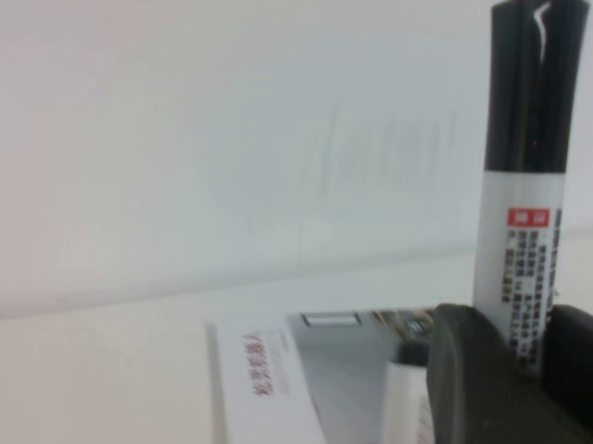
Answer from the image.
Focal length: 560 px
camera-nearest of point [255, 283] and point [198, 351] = point [198, 351]
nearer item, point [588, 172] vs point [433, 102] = point [433, 102]
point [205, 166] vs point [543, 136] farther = point [205, 166]
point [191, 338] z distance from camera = 40.8 centimetres
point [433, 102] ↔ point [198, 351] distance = 25.5 centimetres
